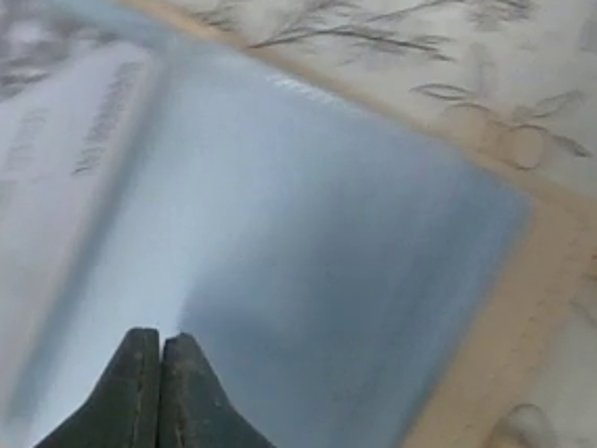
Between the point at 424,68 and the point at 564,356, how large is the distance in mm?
57

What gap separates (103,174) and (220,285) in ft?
0.12

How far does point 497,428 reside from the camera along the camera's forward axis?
163 millimetres

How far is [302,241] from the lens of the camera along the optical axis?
6.92 inches

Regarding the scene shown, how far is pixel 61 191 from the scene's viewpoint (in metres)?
0.19

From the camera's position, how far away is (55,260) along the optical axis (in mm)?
188

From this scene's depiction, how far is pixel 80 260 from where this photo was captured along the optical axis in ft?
0.61

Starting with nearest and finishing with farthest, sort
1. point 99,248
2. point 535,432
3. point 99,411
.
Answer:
point 99,411 → point 535,432 → point 99,248

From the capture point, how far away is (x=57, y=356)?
0.612ft

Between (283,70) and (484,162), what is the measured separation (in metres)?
0.04

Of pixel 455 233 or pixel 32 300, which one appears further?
pixel 32 300

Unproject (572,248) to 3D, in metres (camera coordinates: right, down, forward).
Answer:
(0.046, 0.004, 0.163)

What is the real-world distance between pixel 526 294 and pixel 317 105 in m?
0.05

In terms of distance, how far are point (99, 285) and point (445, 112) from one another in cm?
7.7

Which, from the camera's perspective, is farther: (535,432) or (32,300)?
(32,300)

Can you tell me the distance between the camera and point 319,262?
174 mm

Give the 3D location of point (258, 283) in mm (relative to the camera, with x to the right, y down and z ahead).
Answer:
(-8, 12, 177)

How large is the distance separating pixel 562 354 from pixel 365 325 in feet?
0.11

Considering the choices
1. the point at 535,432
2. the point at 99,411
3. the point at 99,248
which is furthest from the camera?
the point at 99,248

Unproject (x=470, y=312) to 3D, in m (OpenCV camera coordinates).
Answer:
(0.030, 0.016, 0.166)

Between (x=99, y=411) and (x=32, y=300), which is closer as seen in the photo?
(x=99, y=411)

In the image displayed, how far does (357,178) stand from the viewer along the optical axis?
0.571ft

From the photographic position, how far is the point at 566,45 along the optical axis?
16.7 centimetres
